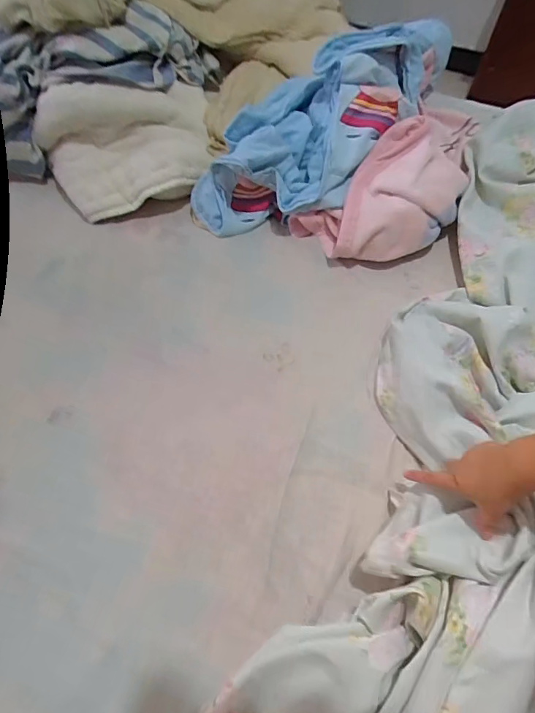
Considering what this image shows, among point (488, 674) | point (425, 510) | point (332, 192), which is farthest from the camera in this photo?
point (332, 192)

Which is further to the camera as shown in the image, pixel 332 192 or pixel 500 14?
pixel 500 14

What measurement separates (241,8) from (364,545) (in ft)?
3.753

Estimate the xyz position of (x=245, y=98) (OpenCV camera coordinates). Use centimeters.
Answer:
(-5.3, -61.4, 101.6)

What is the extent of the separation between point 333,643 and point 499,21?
1.700 metres

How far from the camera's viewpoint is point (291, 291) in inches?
32.04

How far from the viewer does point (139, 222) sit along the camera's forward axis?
2.920ft

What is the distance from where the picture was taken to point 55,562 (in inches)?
23.37

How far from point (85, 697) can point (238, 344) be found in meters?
0.526

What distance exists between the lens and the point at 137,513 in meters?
0.632

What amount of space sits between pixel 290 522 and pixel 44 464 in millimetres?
388

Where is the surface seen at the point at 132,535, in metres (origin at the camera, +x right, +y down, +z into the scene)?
(-0.195, 0.259, 0.617)

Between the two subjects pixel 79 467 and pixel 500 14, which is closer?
pixel 79 467

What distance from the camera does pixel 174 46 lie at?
0.842m

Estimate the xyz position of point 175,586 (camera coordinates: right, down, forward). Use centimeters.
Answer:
(-12.6, 31.6, 58.5)

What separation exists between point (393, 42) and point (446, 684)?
970mm

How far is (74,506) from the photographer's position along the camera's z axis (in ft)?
2.089

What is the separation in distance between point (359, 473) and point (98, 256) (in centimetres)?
63.5

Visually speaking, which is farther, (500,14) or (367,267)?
(500,14)

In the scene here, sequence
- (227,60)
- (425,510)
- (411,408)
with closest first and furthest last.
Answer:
(425,510) < (411,408) < (227,60)

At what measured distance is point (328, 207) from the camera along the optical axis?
823mm

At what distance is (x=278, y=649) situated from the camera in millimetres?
512

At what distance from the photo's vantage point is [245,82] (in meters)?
0.969
